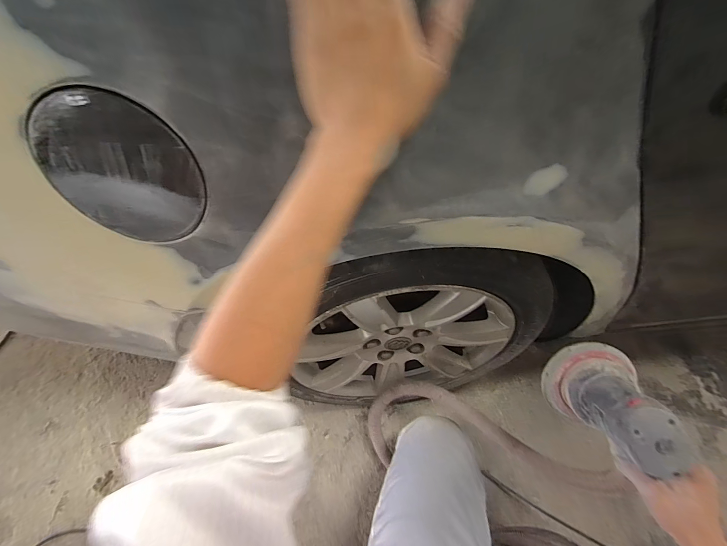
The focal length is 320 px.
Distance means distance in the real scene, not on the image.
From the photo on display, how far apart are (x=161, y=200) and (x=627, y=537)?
126.8 cm

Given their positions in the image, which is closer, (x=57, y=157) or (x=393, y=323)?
(x=57, y=157)

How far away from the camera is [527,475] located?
87.8 cm

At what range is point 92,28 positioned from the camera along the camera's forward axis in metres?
0.253

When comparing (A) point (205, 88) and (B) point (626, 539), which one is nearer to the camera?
(A) point (205, 88)

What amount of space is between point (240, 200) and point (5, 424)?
3.726 feet

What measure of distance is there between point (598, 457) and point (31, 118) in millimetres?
1340

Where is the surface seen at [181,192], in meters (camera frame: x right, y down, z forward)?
(-0.192, -0.085, 0.342)

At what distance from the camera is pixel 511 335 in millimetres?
713

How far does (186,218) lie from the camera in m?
0.361

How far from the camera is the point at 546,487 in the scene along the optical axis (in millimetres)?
865

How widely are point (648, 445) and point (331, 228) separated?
48.8cm

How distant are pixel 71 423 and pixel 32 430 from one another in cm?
8.9

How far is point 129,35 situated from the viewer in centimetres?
25.6

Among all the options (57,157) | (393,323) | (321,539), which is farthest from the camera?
(321,539)

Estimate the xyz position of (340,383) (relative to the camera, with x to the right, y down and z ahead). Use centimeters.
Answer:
(-5.6, 27.3, 80.2)

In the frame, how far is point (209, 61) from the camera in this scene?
0.885 ft

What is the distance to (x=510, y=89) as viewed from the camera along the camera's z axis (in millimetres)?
294

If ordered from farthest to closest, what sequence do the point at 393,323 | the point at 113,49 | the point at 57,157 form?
1. the point at 393,323
2. the point at 57,157
3. the point at 113,49

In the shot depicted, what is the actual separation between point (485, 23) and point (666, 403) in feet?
4.405

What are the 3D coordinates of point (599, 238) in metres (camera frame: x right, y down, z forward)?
(0.315, -0.046, 0.432)

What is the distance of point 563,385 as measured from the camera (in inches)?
22.37
